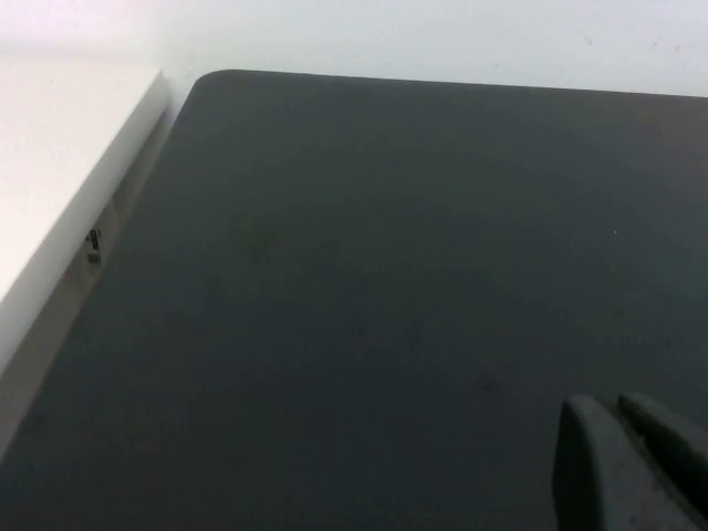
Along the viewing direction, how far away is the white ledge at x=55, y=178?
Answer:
0.430 m.
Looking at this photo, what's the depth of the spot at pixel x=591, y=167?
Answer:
0.462 m.
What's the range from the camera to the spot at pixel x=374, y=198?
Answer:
0.426 m.
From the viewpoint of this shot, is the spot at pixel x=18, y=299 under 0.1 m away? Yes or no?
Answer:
No.
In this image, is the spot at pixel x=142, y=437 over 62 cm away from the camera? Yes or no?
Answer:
No.
